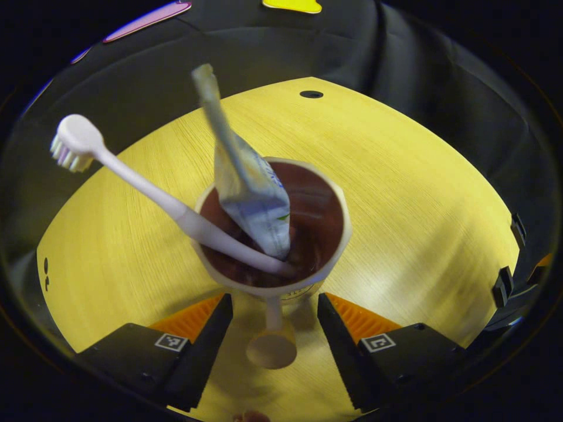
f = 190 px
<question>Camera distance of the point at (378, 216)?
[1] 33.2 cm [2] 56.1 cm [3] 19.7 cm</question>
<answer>[3]</answer>
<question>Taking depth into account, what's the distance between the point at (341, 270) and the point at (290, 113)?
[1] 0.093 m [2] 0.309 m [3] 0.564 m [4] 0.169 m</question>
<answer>[2]</answer>
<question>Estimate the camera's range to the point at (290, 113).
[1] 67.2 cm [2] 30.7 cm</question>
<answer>[2]</answer>
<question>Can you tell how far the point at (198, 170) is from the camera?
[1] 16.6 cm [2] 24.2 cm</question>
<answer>[2]</answer>
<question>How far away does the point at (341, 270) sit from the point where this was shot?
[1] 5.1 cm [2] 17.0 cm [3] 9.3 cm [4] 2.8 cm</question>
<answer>[2]</answer>
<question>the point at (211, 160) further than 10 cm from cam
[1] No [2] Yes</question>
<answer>[2]</answer>
